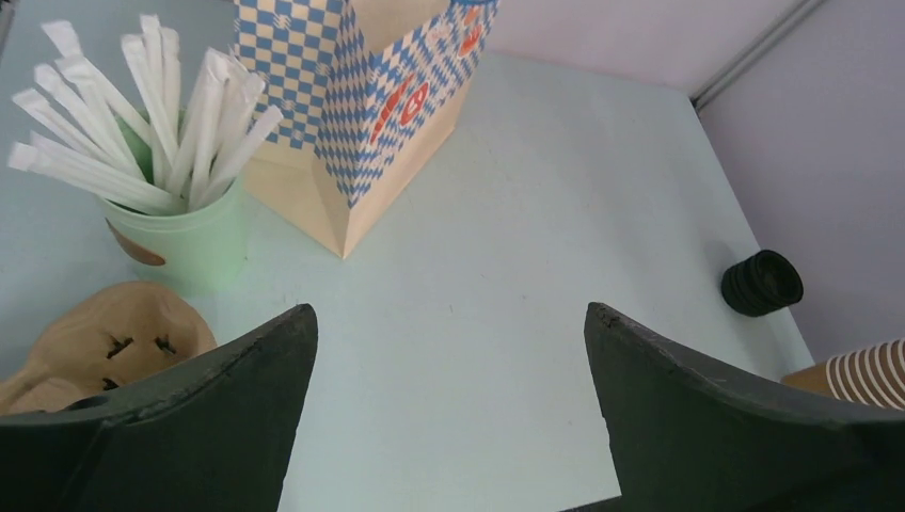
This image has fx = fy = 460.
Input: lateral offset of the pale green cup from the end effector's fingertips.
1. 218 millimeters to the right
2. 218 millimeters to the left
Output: 2. 218 millimeters to the left
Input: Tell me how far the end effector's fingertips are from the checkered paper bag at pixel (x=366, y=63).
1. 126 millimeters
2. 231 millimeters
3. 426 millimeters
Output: 2. 231 millimeters
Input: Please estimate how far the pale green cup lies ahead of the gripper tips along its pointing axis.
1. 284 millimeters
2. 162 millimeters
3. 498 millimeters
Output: 2. 162 millimeters
